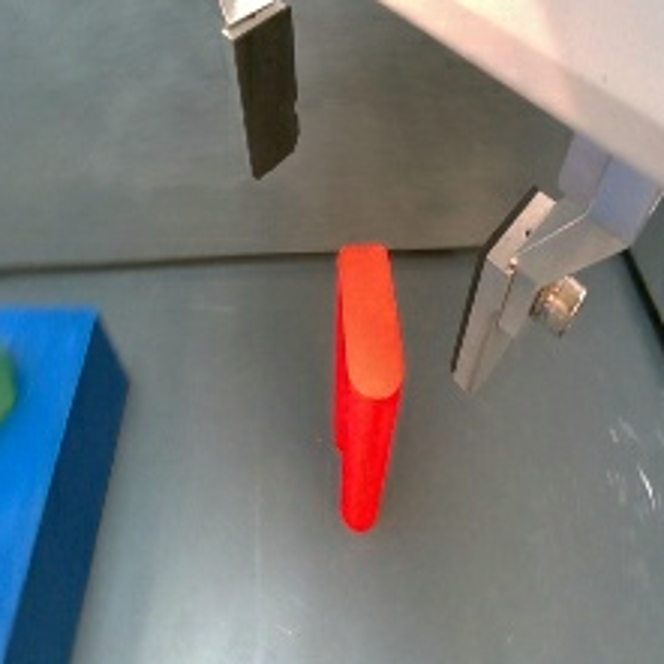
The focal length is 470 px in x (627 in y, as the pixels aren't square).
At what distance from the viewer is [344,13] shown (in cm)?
28.6

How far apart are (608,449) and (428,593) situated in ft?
0.400

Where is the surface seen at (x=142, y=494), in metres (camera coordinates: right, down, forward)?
(-0.099, 0.063, 0.245)

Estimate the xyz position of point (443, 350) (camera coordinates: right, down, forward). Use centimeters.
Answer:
(6.8, 0.8, 28.7)

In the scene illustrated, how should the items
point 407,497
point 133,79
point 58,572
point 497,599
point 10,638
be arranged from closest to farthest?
point 10,638, point 58,572, point 497,599, point 407,497, point 133,79

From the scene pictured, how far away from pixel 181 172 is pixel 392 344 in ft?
0.636

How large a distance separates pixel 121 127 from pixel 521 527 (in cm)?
29.0

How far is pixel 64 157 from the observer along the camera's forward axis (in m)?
0.293

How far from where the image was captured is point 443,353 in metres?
0.286

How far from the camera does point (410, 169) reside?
304 mm

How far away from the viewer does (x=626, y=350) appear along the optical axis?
0.288 metres

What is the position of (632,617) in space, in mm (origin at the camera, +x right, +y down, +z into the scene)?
(143, 102, 218)

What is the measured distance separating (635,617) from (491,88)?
23.7 centimetres

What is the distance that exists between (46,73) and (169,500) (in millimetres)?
208

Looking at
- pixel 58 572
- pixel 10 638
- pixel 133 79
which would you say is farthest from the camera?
pixel 133 79

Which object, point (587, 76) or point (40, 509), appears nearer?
point (587, 76)

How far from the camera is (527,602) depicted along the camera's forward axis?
0.221 m

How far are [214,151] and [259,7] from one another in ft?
0.594

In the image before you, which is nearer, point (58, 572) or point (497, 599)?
point (58, 572)

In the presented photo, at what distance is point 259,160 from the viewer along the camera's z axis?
146 millimetres

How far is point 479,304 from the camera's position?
12.3 centimetres

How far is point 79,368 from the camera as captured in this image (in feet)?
0.721
